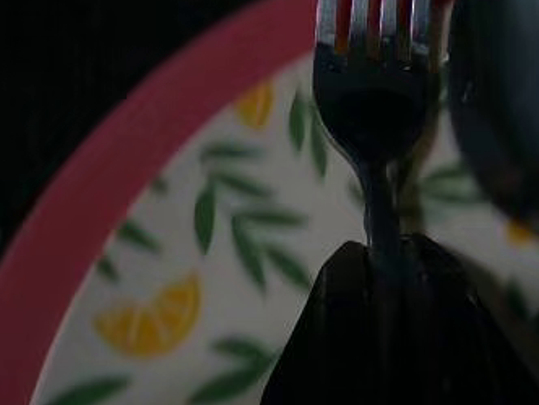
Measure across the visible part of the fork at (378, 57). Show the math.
True size ≈ 2.2 cm
Endpoints: (315, 57), (429, 58)
Apparent size = √((429 − 315)² + (58 − 57)²) = 114 px
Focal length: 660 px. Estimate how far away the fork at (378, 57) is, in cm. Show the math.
Distance = focal length × true size ÷ apparent size = 660 × 2.2 ÷ 114 = 12.7 cm
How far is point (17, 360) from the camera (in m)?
0.11
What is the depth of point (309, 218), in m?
0.12
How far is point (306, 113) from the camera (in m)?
0.13
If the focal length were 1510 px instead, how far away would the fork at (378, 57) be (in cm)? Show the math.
Distance = focal length × true size ÷ apparent size = 1510 × 2.2 ÷ 114 = 29.1 cm
